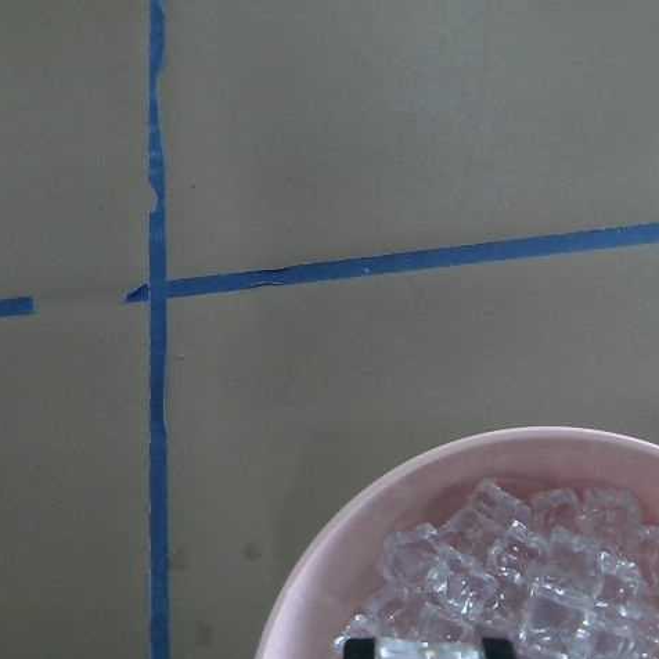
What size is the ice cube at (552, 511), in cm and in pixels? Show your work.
Real span ≈ 1.9 cm
Edge pixels: (533, 515), (579, 507)
Span in the image = √((579 − 533)² + (515 − 507)²) = 47 px
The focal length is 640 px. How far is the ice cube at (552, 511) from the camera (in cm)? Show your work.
Depth = focal length × real span / span in the image = 640 × 1.9 / 47 = 25.9 cm
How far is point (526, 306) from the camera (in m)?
0.322
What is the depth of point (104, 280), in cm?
35.4
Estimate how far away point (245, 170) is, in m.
0.356
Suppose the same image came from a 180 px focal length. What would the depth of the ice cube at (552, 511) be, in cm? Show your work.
Depth = focal length × real span / span in the image = 180 × 1.9 / 47 = 7.3 cm
